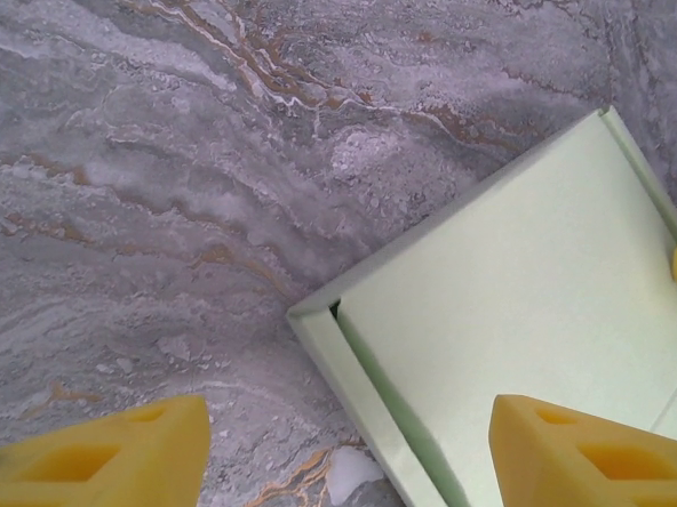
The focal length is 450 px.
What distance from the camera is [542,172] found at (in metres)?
0.161

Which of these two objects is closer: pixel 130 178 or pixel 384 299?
pixel 384 299

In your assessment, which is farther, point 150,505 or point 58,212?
point 58,212

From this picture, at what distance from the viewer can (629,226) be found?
0.589 ft

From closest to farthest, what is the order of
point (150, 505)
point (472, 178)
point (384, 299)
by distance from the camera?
point (150, 505), point (384, 299), point (472, 178)

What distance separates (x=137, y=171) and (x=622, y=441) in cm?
15.3

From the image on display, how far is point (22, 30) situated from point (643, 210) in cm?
24.3

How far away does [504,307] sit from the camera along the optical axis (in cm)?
14.8

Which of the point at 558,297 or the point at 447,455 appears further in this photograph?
the point at 558,297

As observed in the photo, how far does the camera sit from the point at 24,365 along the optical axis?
13.3 cm

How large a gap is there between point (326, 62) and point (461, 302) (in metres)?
0.115

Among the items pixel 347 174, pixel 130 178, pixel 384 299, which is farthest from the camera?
pixel 347 174

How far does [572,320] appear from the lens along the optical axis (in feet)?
0.527

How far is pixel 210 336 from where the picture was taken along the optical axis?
0.500ft

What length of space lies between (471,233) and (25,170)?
0.474ft

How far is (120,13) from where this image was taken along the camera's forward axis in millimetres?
162

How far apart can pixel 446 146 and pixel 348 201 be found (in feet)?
0.187

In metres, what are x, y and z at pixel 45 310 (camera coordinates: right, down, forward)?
(-0.090, 0.017, 0.137)

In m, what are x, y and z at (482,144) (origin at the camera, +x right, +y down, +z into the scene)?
(0.067, -0.051, 0.209)

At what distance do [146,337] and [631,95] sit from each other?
28.1cm

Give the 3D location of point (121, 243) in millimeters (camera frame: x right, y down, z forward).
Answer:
(-72, -3, 148)

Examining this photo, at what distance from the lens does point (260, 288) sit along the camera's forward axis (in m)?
0.161

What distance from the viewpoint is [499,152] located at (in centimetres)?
21.1
